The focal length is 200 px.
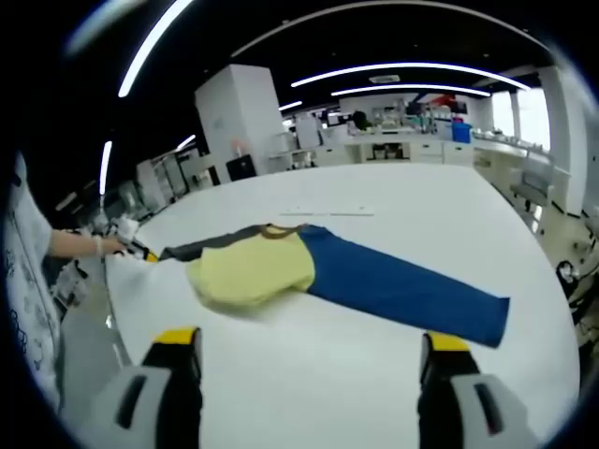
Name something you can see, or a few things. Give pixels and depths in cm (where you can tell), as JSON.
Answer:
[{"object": "blue sleeve", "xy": [402, 290], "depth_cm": 26.6}, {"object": "yellow panel", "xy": [251, 269], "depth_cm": 35.3}, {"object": "grey sleeve", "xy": [201, 247]}]

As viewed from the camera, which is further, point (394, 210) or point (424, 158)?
point (424, 158)

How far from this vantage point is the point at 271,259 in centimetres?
39.3

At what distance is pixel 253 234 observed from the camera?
0.527 m

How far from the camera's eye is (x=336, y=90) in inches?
193.40

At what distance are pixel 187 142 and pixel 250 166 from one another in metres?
3.982

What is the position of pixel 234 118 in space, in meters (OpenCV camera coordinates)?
(-1.107, -1.845, 2.411)

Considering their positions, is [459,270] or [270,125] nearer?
[459,270]

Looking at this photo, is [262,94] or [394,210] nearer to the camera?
[394,210]

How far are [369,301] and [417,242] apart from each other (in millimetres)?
178

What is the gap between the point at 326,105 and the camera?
5342 mm

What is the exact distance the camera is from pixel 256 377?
0.197 meters

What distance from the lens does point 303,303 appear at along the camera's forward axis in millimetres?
292

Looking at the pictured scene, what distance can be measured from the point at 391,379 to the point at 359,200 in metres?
0.502

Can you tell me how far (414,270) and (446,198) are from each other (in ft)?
1.147

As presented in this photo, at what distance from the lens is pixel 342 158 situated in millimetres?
2278

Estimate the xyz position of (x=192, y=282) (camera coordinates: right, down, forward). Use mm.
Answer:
(-268, 96, 396)

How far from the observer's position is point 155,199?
176.04 inches
